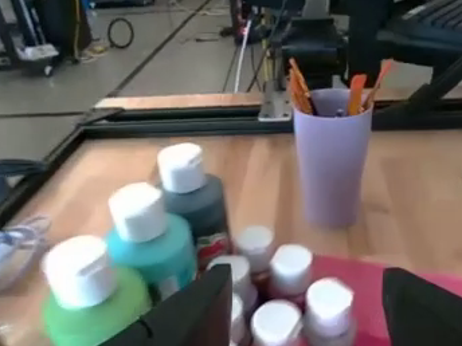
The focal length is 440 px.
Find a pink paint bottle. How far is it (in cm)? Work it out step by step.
Pixel: (293, 256)
Endpoints: (272, 275), (311, 277)
Apparent span = sqrt((311 - 272)^2 + (277 - 275)^2) = 39 px
True span: about 2.5 cm
Depth = focal length * true span / apparent span = 440 * 2.5 / 39 = 28.2 cm
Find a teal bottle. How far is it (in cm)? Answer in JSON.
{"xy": [149, 238], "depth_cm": 23.5}
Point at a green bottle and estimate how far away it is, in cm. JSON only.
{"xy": [98, 299], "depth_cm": 19.7}
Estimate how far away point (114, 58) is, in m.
4.229
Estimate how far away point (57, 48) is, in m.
3.995
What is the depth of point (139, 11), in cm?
523.5
